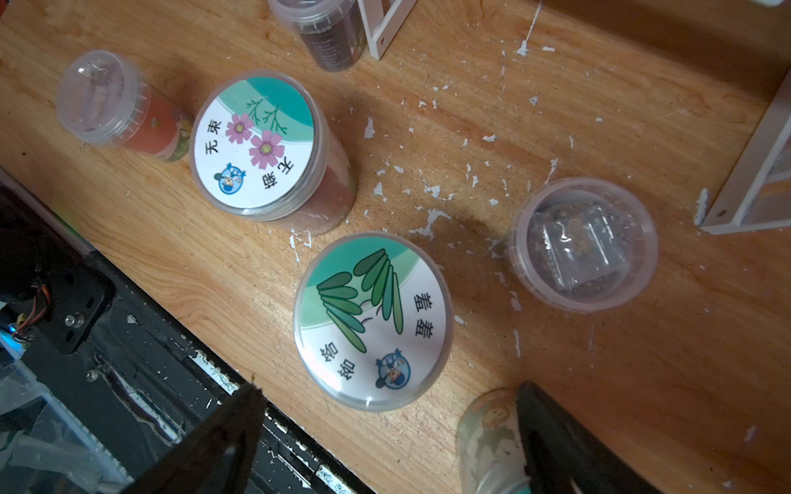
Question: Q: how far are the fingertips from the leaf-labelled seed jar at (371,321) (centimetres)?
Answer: About 5 centimetres.

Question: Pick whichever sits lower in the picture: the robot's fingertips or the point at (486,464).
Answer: The point at (486,464).

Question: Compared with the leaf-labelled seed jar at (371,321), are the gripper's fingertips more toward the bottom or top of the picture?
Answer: Bottom.

